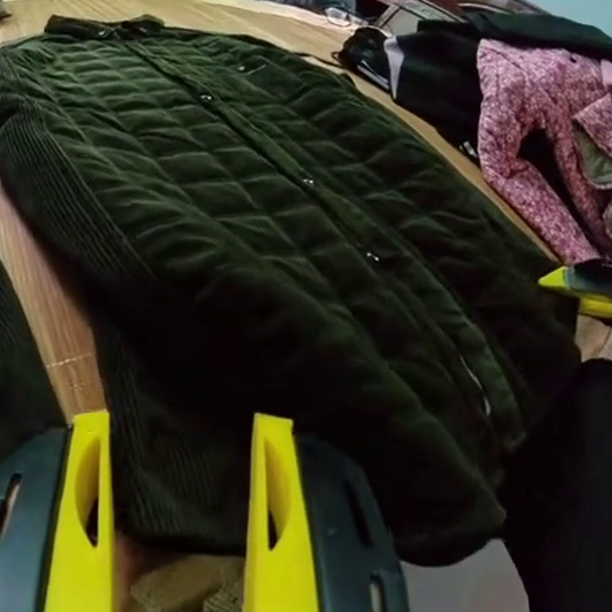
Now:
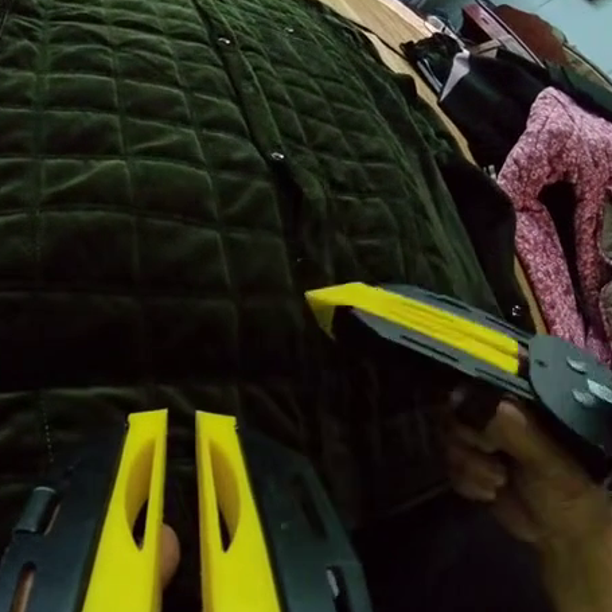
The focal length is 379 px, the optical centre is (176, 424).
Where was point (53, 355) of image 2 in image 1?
hidden
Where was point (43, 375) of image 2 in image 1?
hidden
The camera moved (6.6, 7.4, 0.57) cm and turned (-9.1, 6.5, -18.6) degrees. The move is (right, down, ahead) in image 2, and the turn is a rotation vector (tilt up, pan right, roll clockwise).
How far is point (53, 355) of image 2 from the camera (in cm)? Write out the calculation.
In image 1: hidden, so can't triangulate
Depth by eye ≈ 16.3 cm
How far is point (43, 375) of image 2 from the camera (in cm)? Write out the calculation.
In image 1: hidden, so can't triangulate
Depth by eye ≈ 16.1 cm
